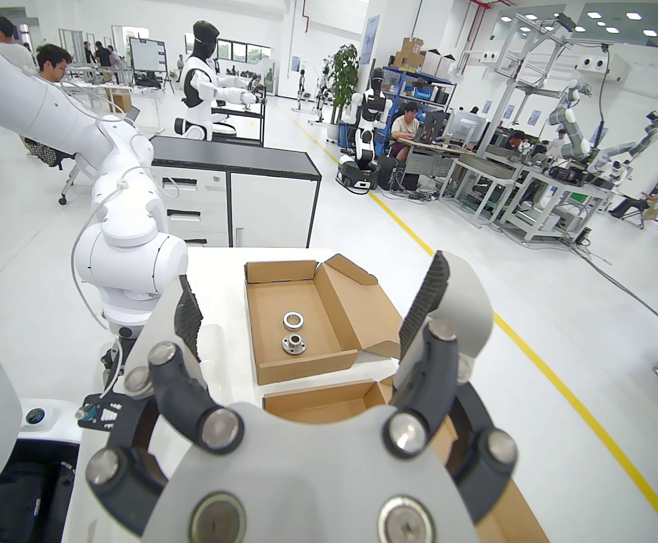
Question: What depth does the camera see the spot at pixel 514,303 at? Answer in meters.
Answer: 2.080 m from the camera.

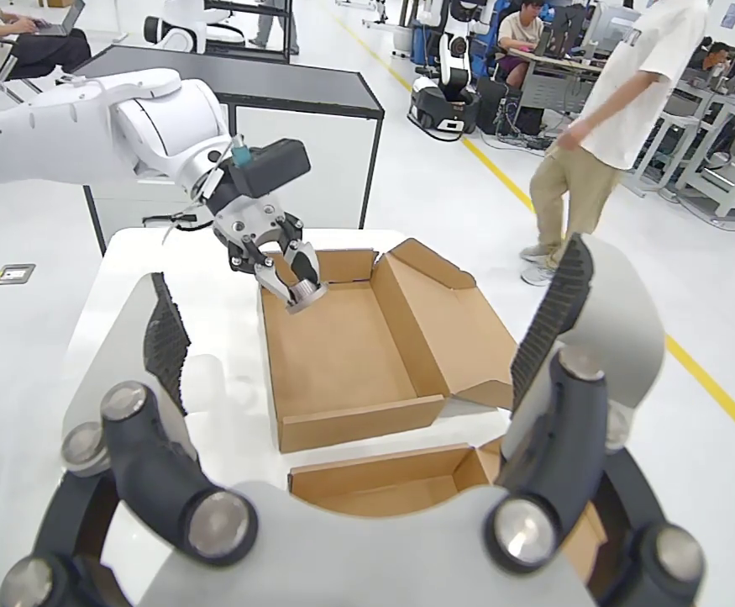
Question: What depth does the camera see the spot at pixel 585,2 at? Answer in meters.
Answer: 3.445 m from the camera.

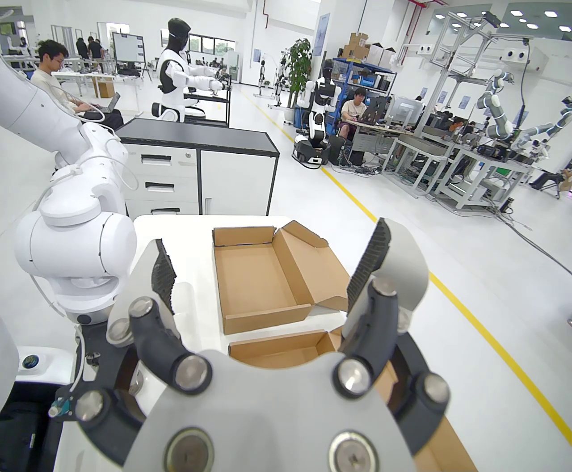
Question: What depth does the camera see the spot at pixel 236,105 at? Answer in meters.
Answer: 5.180 m from the camera.

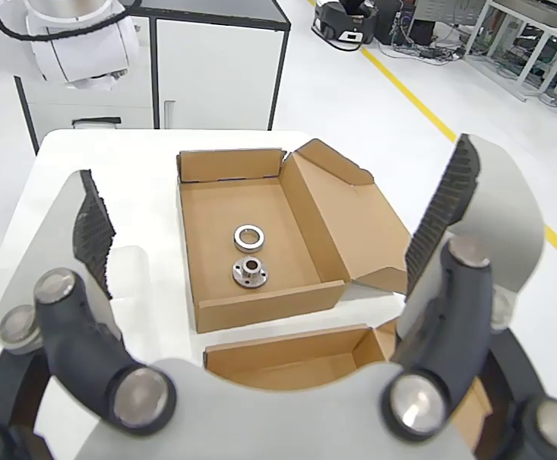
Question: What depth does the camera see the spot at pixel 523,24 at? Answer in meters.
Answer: 3.553 m from the camera.

